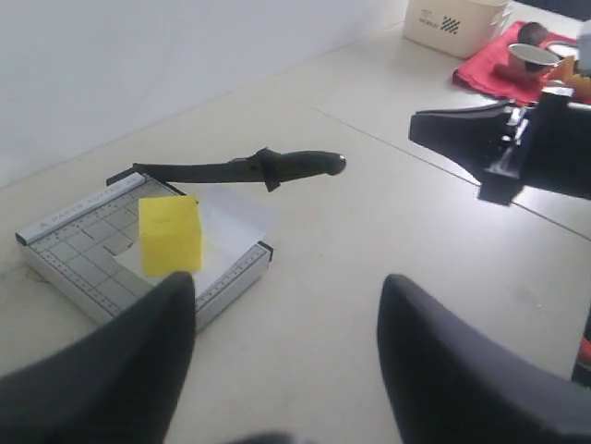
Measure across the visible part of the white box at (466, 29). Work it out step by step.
Real span: about 26.8 cm
Edge pixels: (403, 29), (500, 29)
Apparent span = 500 - 403 = 97 px
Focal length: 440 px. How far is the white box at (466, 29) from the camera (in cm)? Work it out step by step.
Distance = focal length * real span / apparent span = 440 * 26.8 / 97 = 121.6 cm
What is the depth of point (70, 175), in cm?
64.8
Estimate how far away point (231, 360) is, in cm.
46.2
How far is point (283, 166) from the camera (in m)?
0.460
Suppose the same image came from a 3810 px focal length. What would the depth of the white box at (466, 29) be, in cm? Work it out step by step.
Distance = focal length * real span / apparent span = 3810 * 26.8 / 97 = 1052.7 cm
